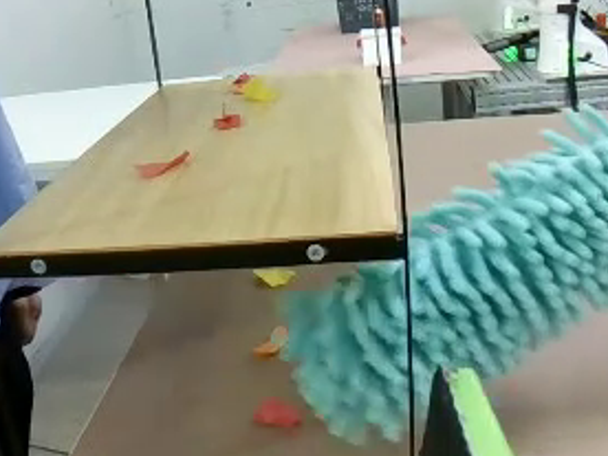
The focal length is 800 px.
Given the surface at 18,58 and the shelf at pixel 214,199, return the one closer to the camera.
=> The shelf at pixel 214,199
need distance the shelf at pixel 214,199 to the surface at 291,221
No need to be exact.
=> 2 inches
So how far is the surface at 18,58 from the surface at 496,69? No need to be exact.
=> 57 inches
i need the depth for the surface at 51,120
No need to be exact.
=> 56 inches
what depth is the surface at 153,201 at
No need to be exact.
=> 16 inches
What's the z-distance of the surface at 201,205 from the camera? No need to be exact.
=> 15 inches
